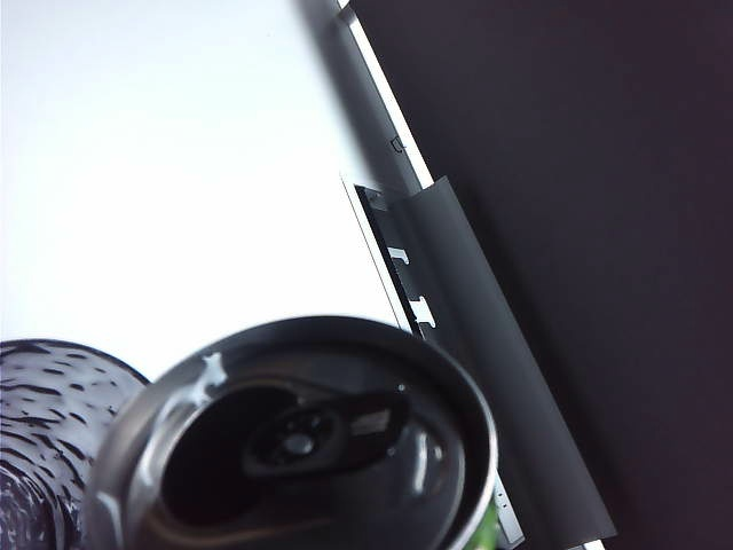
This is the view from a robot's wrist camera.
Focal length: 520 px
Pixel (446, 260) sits five hundred thirty-three millimetres from the camera.
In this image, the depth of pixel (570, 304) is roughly four hundred eighty-two millimetres.
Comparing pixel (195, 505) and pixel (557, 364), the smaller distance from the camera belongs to pixel (195, 505).
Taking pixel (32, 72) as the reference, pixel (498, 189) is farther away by two hundred thirty-five millimetres.
